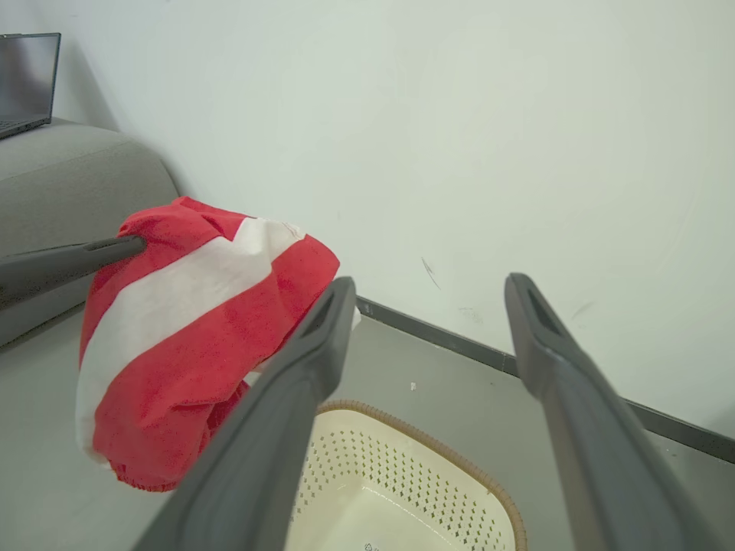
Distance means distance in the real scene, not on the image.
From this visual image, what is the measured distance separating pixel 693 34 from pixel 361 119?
15.69 inches

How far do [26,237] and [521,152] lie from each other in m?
0.922

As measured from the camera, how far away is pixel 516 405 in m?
0.643

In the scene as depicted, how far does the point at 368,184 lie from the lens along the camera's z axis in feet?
2.026

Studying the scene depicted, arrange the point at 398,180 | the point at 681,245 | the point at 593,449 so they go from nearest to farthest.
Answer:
the point at 593,449 < the point at 681,245 < the point at 398,180

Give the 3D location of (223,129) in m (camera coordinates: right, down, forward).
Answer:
(-0.284, -0.290, 0.785)

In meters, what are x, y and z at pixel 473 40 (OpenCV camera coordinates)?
(0.119, -0.265, 0.414)

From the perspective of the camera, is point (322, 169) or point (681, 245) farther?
point (322, 169)

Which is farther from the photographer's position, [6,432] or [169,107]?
[169,107]

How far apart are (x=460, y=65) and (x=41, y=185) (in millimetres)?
842

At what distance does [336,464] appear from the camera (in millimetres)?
482

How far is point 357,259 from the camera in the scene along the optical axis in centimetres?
72.6

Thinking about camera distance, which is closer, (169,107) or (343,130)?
(343,130)

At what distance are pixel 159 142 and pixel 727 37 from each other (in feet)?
3.477

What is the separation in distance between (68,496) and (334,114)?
70.3cm

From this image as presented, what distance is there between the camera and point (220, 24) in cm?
64.5

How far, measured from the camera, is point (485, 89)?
17.06 inches

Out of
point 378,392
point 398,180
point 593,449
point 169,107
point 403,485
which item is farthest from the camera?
point 169,107

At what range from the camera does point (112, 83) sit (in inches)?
37.86

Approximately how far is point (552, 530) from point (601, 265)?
352mm

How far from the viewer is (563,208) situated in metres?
0.442

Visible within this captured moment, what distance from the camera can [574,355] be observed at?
75 mm

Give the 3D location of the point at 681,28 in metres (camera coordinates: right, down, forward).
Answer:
(0.276, -0.219, 0.298)
